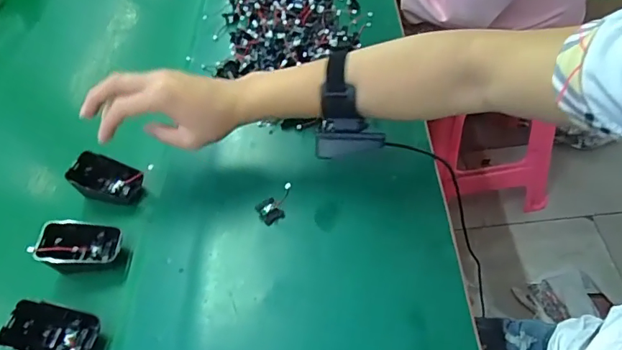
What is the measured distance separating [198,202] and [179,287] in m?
0.106

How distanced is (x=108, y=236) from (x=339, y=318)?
24.2 centimetres

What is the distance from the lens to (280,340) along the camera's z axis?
38.9 centimetres

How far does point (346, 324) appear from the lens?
0.391 meters

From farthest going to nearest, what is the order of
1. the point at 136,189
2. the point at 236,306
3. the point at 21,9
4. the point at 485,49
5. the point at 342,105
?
the point at 21,9
the point at 136,189
the point at 342,105
the point at 236,306
the point at 485,49

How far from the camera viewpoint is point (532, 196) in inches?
49.67

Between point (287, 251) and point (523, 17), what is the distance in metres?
0.655

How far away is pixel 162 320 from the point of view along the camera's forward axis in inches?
16.32

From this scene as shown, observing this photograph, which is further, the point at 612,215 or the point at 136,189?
the point at 612,215

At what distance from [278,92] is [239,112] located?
0.146 ft

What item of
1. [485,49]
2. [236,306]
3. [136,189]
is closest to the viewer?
[485,49]

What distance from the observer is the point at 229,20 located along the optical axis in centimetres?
74.7

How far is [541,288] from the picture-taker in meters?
1.126

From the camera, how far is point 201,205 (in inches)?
20.03

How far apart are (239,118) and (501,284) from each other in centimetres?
95.1

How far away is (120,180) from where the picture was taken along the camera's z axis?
0.524 meters

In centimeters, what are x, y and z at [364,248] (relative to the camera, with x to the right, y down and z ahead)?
(5.2, 7.1, 44.1)

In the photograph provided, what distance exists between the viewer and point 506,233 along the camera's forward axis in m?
1.261

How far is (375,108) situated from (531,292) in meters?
0.913

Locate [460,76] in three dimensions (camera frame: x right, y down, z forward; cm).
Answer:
(12.8, -8.3, 39.8)

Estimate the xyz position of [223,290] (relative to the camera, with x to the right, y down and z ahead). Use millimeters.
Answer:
(-79, 107, 427)

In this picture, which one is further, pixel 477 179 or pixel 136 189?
pixel 477 179
